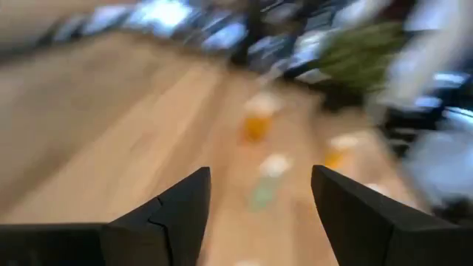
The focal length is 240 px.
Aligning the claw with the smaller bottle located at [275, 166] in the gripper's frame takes 44 mm right and 113 mm down.
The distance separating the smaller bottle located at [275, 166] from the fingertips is 258 mm.
